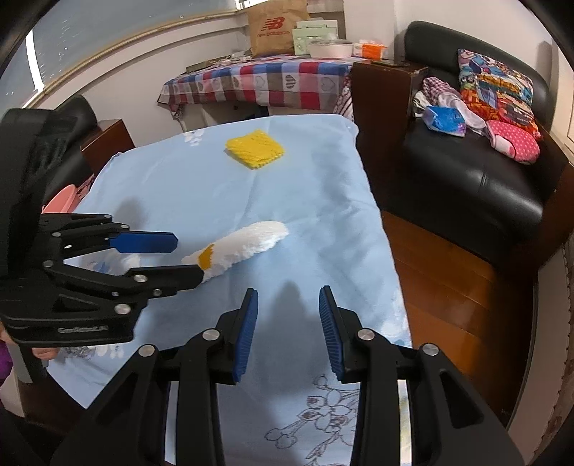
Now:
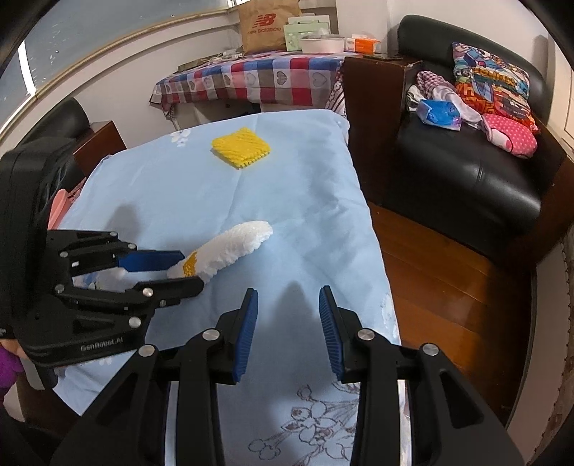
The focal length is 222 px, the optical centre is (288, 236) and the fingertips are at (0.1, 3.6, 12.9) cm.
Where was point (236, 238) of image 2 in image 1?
[253, 237]
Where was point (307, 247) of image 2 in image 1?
[322, 244]
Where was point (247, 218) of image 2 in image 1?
[263, 217]
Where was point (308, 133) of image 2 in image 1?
[323, 137]
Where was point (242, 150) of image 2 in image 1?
[256, 151]
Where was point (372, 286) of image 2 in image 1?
[383, 282]
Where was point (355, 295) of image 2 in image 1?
[369, 290]
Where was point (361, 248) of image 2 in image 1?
[373, 247]
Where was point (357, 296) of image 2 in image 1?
[371, 291]
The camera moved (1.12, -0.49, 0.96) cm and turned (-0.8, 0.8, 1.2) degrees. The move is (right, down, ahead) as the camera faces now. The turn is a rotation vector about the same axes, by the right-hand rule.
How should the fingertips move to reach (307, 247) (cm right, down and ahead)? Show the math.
In image 1: (322, 244)
Lens distortion: small
Without the rotation = (322, 244) rotated by (0.8, -0.8, -1.2) degrees = (319, 240)
Shift in x = 319 - 307 = 12 px
Pixels from centre = 319 - 288 = 31 px
Depth = (focal length * move right - pixels from centre * move ahead) / shift = (222 * 1.12 - 31 * 0.96) / 12 = (248.64 - 29.76) / 12 = 218.88 / 12 = 18.2 cm
Right of the camera = (x - centre x) * depth / focal length = (307 - 288) * 18.2 / 222 = 1.6 cm
Down from the camera = (y - centre y) * depth / focal length = (247 - 236) * 18.2 / 222 = 0.9 cm
From the fingertips = (right, down, depth) - fingertips = (1.6, 0.9, 18.2) - (0.1, 3.6, 12.9) = (1.5, -2.7, 5.3) cm
Between the fingers? no
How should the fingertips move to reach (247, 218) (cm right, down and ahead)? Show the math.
In image 1: (263, 217)
Lens distortion: too large to triangulate
Depth: about 21.0 cm
Right of the camera = (x - centre x) * depth / focal length = (247 - 288) * 21.0 / 222 = -3.9 cm
Down from the camera = (y - centre y) * depth / focal length = (218 - 236) * 21.0 / 222 = -1.7 cm
From the fingertips = (right, down, depth) - fingertips = (-3.9, -1.7, 21.0) - (0.1, 3.6, 12.9) = (-4.0, -5.3, 8.1) cm
Between the fingers? no
